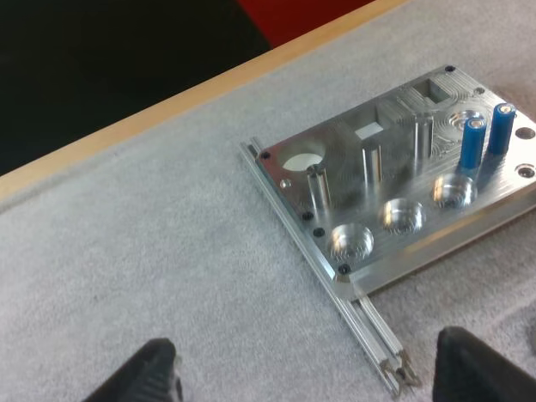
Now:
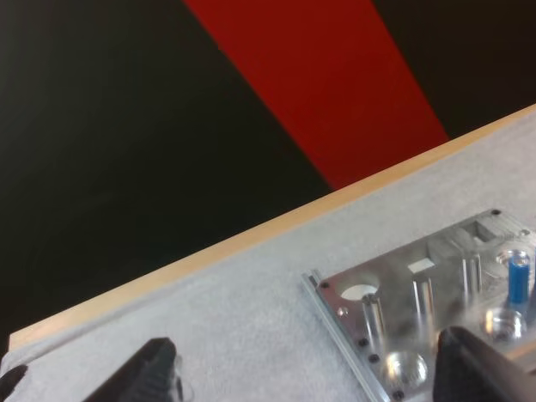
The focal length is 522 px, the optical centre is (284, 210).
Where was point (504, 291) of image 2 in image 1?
[456, 156]
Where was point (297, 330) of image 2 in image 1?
[237, 203]
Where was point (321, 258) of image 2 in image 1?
[261, 125]
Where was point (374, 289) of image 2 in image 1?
[319, 158]
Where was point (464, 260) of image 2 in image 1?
[416, 124]
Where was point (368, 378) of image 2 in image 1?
[313, 251]
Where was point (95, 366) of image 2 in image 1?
[15, 249]
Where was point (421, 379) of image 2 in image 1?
[367, 250]
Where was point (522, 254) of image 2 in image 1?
[476, 115]
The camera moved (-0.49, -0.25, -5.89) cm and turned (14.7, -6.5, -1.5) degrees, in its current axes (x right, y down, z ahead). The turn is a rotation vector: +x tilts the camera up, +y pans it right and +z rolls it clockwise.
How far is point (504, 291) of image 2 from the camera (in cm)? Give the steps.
Match in image 1: (456, 156)
Lens distortion: small
Without the rotation = (456, 156) rotated by (-14.7, 6.5, 1.5) degrees = (526, 297)
Shift in x = 526 - 504 = 22 px
Pixels from centre = 526 - 284 = 242 px
Depth = (focal length × move right - pixels from centre × move ahead) / shift = (522 × (-0.49) - 242 × (-5.89)) / 22 = (-255.78 - (-1425.38)) / 22 = 1169.6 / 22 = 53.2 cm
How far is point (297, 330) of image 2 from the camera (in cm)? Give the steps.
Match in image 1: (237, 203)
Lens distortion: small
Without the rotation = (237, 203) rotated by (-14.7, 6.5, 1.5) degrees = (295, 339)
Shift in y = 339 - 330 = 9 px, too small to triangulate
Estimated depth ≈ 62.3 cm
